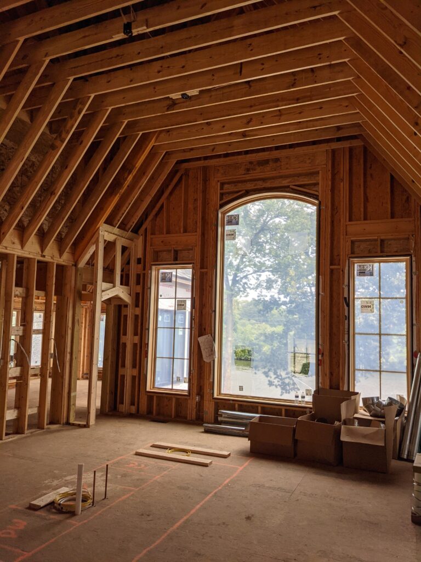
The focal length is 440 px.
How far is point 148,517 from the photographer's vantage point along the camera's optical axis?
3793 mm

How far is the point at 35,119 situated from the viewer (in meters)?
5.45

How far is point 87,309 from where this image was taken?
1435 cm

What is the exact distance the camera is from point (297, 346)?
7.20m

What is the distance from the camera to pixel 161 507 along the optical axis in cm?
401

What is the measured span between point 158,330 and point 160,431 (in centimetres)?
198

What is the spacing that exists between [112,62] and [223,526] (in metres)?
4.95

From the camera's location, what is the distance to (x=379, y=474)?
5.14 metres

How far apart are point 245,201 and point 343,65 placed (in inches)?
120

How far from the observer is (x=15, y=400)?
255 inches

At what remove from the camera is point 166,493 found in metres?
4.36

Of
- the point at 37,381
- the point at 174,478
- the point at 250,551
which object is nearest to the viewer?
the point at 250,551

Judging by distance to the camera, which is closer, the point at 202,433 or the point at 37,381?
the point at 202,433

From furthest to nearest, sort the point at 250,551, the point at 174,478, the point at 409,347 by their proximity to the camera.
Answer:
the point at 409,347
the point at 174,478
the point at 250,551

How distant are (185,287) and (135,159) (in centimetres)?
244

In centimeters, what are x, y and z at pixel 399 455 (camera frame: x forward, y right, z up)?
(578, 248, -229)

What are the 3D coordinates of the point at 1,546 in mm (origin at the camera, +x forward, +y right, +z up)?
(3232, -1533, -1942)

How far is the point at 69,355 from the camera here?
730cm

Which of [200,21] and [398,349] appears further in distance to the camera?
[398,349]

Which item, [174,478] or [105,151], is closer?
[174,478]

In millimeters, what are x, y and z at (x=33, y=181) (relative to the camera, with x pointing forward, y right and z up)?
(5863, -2357, 1323)

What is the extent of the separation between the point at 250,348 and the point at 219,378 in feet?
2.47

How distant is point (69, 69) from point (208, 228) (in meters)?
3.51
